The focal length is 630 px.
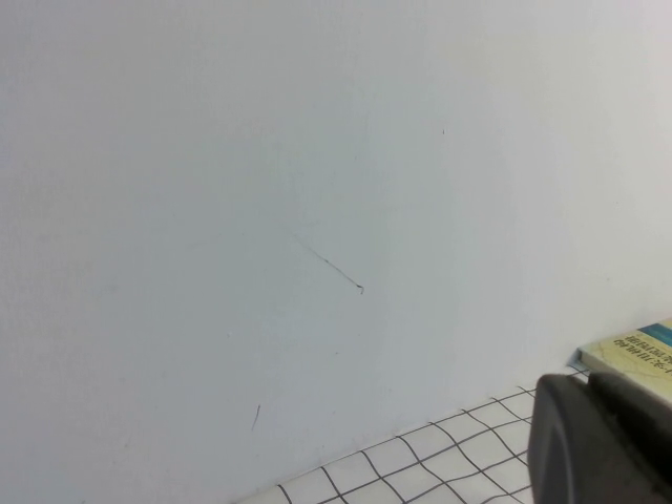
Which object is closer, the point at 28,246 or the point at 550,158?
the point at 28,246

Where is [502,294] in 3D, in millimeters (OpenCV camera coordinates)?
(195, 39, 729)

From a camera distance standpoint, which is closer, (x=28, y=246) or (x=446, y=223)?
(x=28, y=246)

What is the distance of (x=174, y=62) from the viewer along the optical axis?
458 mm

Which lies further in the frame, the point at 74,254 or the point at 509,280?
the point at 509,280

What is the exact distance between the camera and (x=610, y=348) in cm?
84.6

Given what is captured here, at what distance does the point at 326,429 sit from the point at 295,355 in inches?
4.09

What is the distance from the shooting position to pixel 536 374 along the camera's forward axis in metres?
0.815

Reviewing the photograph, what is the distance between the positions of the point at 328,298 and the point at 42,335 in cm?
24.5

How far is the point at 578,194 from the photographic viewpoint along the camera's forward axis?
74.1cm

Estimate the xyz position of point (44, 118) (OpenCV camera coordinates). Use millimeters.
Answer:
(-191, -95, 425)

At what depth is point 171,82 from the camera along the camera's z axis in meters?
0.461

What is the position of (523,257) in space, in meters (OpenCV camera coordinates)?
(0.219, -0.003, 0.727)

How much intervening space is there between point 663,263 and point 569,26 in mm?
401

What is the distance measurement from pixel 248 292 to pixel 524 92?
346mm

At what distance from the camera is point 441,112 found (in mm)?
597

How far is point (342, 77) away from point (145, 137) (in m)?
0.171

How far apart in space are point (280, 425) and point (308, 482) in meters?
0.079

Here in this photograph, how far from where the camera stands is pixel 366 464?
675 millimetres

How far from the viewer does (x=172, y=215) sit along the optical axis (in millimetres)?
489

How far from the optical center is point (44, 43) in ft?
1.359
